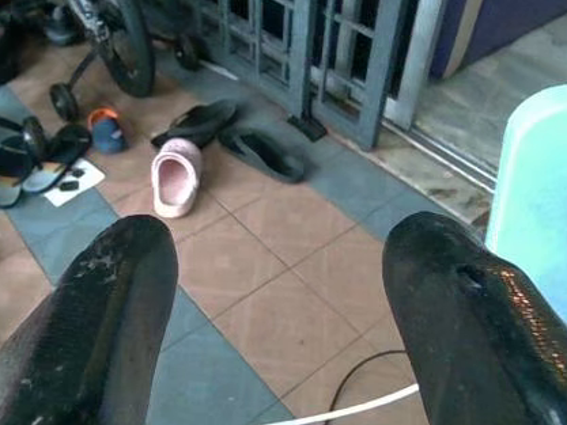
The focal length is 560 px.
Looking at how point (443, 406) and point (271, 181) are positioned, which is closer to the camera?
point (443, 406)

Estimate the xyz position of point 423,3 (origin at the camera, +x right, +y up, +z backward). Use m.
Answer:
(0.282, 0.426, -1.143)

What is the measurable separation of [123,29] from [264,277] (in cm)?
70.5

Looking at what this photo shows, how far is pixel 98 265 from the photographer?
0.247 feet

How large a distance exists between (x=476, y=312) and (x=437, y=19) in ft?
3.909

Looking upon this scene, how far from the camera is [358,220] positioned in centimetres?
114.1

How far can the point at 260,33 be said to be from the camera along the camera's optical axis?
1.308 metres

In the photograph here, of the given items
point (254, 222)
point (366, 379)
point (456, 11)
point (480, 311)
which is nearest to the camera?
point (480, 311)

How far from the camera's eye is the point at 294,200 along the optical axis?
1174 mm

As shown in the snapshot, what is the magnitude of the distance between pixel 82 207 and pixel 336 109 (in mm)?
610

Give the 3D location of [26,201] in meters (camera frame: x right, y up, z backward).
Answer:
(-0.556, 0.024, -1.154)

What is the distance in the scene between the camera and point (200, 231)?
110.9cm

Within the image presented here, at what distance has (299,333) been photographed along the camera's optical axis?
96.8 cm

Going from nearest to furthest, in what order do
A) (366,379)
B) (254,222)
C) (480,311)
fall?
(480,311) < (366,379) < (254,222)

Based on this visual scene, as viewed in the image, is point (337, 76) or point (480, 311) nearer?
point (480, 311)

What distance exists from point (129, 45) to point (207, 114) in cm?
24.4

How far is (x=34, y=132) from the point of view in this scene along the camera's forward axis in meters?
1.195

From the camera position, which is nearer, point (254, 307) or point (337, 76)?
point (254, 307)

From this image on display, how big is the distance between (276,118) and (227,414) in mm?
733

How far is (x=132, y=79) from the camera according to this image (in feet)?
4.428

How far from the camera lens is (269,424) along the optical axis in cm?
86.7

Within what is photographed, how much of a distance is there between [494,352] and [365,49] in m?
1.189

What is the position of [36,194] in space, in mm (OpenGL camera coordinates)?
(-541, 39, -1167)
